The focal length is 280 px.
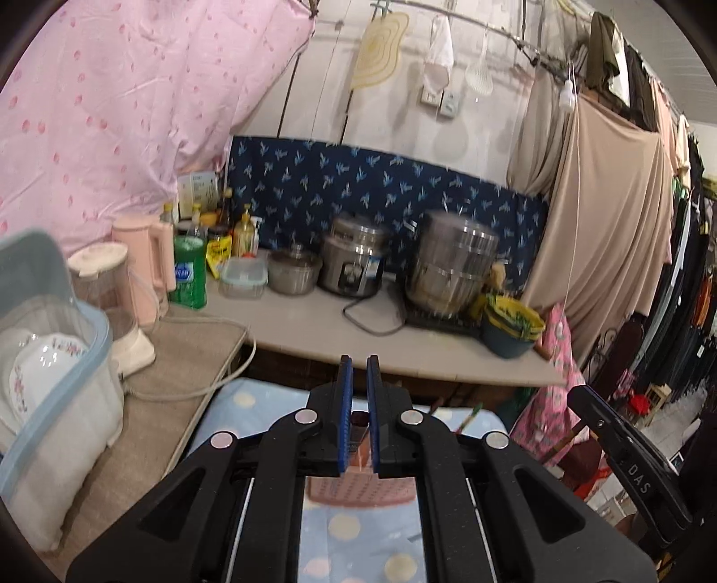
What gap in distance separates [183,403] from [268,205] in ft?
3.087

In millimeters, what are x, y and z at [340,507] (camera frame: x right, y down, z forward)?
(-32, 356, 350)

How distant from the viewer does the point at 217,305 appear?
2.431ft

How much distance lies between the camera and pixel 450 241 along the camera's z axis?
0.795m

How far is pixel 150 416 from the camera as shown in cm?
33.4

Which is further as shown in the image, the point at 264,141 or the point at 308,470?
the point at 264,141

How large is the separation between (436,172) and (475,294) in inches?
20.68

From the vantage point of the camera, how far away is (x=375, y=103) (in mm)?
1011

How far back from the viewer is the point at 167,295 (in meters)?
0.626

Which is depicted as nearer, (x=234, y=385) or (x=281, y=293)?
(x=234, y=385)

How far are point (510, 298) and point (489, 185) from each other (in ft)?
1.636

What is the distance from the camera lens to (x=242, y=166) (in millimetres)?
1034

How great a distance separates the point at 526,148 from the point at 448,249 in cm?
77.8

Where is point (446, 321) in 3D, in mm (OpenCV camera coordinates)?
(293, 103, 896)

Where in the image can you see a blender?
[117, 305]

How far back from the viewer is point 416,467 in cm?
6.6

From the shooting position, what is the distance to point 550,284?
106.3 centimetres
